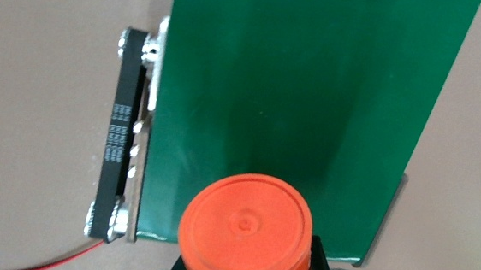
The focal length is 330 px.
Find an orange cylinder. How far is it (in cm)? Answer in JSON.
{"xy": [246, 227], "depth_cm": 11.6}
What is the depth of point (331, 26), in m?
0.161
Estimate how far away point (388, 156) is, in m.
0.193
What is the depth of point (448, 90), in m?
0.264
